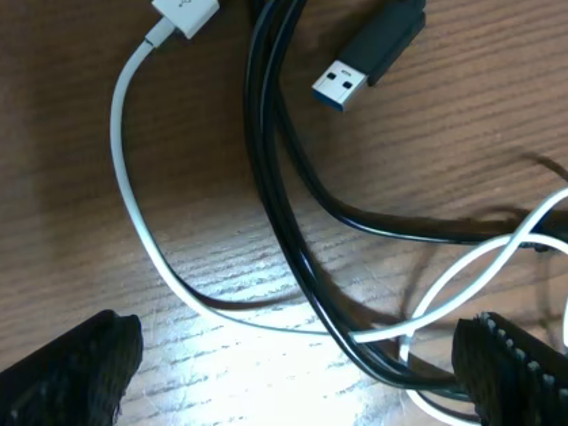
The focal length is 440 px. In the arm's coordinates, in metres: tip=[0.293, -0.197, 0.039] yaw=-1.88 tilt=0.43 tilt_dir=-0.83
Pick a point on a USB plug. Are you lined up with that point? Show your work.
USB plug: pixel (186, 0)
Where the gripper would land: (263, 274)
Error right in the picture ≈ -0.023 m
Error up in the picture ≈ 0.082 m
Picture right, in the arm's axes = (cos(yaw), sin(yaw)) = (cos(-1.88), sin(-1.88)) = (-0.304, -0.953)
Picture up, in the arm's axes = (-sin(yaw), cos(yaw)) = (0.953, -0.304)
Move = error right × picture right + error up × picture up = -0.023 × (-0.304, -0.953) + 0.082 × (0.953, -0.304) = (0.085, -0.003) m
Goal = tip + move = (0.293, -0.197) + (0.085, -0.003) = (0.378, -0.200) m
Length of the move = √(0.085² + (-0.003)²) = 0.085 m
Lined up (within 0.02 m)? 0.085 ≥ 0.02, so no
